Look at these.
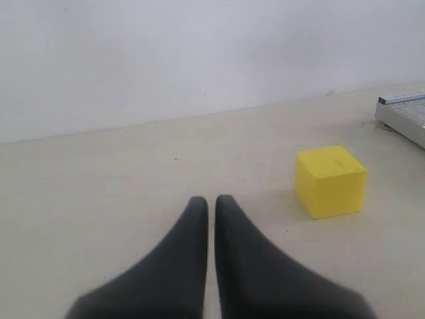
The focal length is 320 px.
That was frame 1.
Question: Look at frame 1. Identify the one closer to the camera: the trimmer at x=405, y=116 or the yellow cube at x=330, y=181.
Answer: yellow cube

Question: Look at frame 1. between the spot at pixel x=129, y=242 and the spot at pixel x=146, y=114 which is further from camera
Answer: spot at pixel x=146, y=114

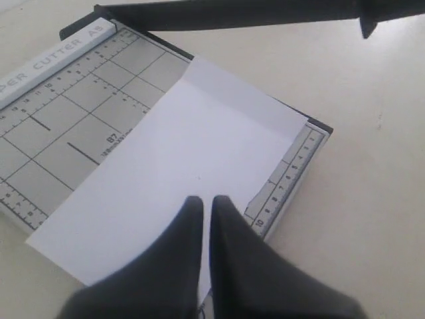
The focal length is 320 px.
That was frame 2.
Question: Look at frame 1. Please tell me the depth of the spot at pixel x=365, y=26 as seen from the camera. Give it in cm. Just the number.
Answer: 65.2

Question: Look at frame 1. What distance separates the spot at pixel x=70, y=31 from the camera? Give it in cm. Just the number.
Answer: 57.7

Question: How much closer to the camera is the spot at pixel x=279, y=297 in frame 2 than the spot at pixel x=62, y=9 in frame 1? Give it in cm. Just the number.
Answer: 49.7

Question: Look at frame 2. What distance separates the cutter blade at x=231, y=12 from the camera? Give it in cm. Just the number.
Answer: 22.2

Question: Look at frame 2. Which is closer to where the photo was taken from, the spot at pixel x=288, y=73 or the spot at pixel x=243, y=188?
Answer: spot at pixel x=243, y=188

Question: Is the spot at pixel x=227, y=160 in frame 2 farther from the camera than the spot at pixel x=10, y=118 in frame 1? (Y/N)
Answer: N

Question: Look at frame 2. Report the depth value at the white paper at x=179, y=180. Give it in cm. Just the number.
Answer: 20.9

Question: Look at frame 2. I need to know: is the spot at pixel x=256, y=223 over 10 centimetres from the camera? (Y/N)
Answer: Y

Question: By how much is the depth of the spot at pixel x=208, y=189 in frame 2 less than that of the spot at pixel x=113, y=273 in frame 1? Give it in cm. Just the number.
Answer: 14.2

